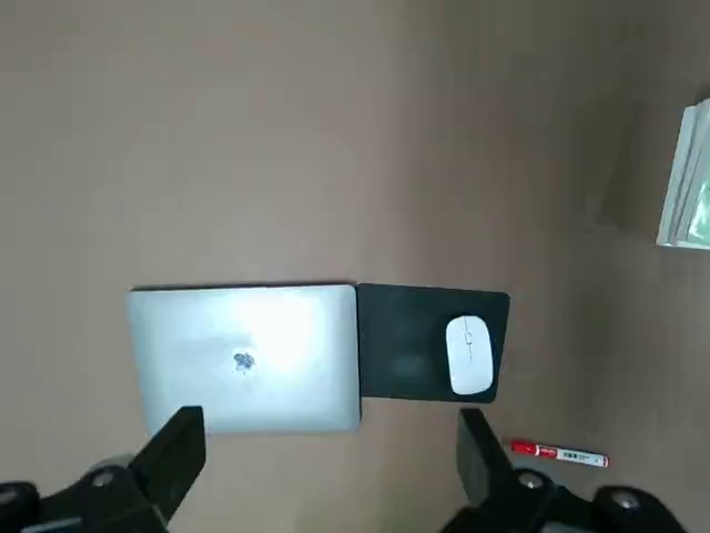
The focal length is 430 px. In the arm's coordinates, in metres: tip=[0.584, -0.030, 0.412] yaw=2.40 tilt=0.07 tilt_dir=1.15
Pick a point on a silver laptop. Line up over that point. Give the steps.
Silver laptop: pixel (264, 355)
Going straight down, the gripper lands at: (349, 250)
Gap right in the picture ≈ -0.115 m
Gap up in the picture ≈ -0.141 m
Picture right, in the arm's axes = (cos(yaw), sin(yaw)) = (cos(2.40), sin(2.40)) = (-0.737, 0.675)
Picture up, in the arm's axes = (-sin(yaw), cos(yaw)) = (-0.675, -0.737)
Move = gap right × picture right + gap up × picture up = -0.115 × (-0.737, 0.675) + (-0.141) × (-0.675, -0.737) = (0.180, 0.026) m
Target = tip + move = (0.584, -0.030) + (0.180, 0.026) = (0.764, -0.004) m
Length of the move = √(0.180² + 0.026²) = 0.182 m
Already lined up (within 0.02 m)? 0.182 ≥ 0.02, so no
